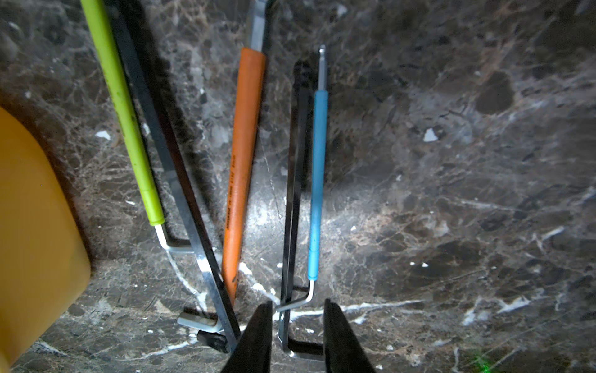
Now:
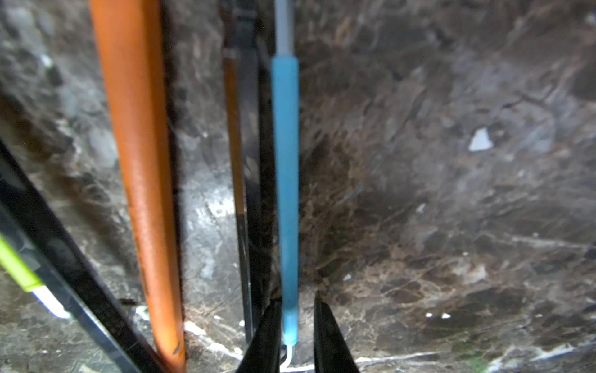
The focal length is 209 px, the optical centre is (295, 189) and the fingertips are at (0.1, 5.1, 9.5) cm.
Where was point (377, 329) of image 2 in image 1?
[375, 275]
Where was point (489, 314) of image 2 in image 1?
[456, 264]
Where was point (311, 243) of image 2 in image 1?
[330, 201]
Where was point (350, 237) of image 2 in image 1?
[355, 197]
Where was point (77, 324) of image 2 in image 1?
[166, 261]
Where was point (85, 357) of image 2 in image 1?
[162, 293]
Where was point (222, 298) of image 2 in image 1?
[268, 243]
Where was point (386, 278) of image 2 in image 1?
[379, 230]
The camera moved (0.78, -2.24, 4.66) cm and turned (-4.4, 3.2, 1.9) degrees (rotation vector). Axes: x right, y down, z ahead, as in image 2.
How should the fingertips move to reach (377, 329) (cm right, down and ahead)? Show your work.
Same point in image 1: (375, 275)
Lens distortion: small
Without the rotation = (375, 275) rotated by (4.4, -3.2, -1.9) degrees = (362, 253)
Shift in y = 253 − 329 = -76 px
Pixels from centre = 253 − 189 = 64 px
Depth = (focal length × move down − pixels from centre × move ahead) ÷ shift = (209 × (-2.24) − 64 × 4.66) ÷ (-76) = (-468.16 − 298.24) ÷ (-76) = -766.4 ÷ (-76) = 10.1 cm
Right of the camera ≈ 4.0 cm
Down from the camera ≈ 6.3 cm
From the fingertips = (right, down, depth) − fingertips = (4.0, 6.3, 10.1) − (0.1, 5.1, 9.5) = (3.9, 1.2, 0.6) cm
Between the fingers? maybe
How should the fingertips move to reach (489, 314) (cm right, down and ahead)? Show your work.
Same point in image 1: (456, 264)
Lens distortion: small
Without the rotation = (456, 264) rotated by (4.4, -3.2, -1.9) degrees = (437, 239)
Shift in y = 239 − 314 = -75 px
Pixels from centre = 239 − 189 = 50 px
Depth = (focal length × move down − pixels from centre × move ahead) ÷ shift = (209 × (-2.24) − 50 × 4.66) ÷ (-75) = (-468.16 − 233) ÷ (-75) = -701.16 ÷ (-75) = 9.3 cm
Right of the camera ≈ 8.7 cm
Down from the camera ≈ 5.2 cm
From the fingertips = (right, down, depth) − fingertips = (8.7, 5.2, 9.3) − (0.1, 5.1, 9.5) = (8.6, 0.1, -0.2) cm
Between the fingers? no
